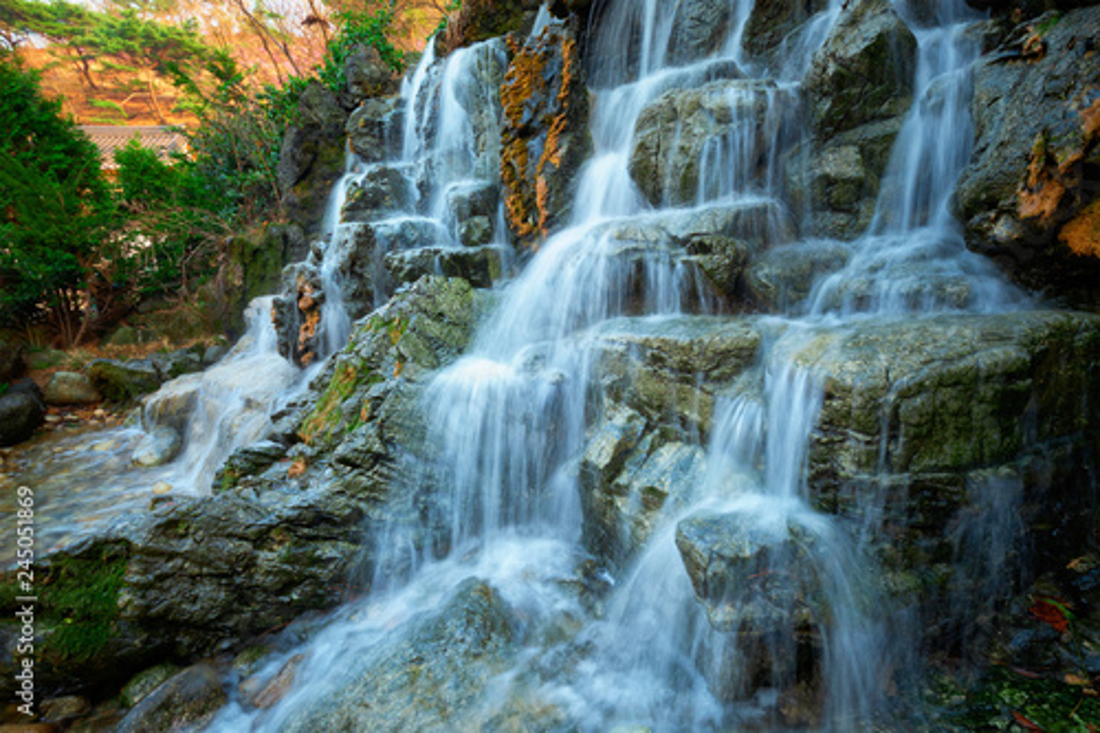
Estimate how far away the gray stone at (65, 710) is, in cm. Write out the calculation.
Endpoints: (40, 713), (90, 704)
True span: about 35.1 cm
Span in pixels = sqrt((90 - 40)^2 + (713 - 704)^2) = 51 px
Focal length: about 470 px
Depth = focal length * true span / span in pixels = 470 * 35.1 / 51 = 323.5 cm
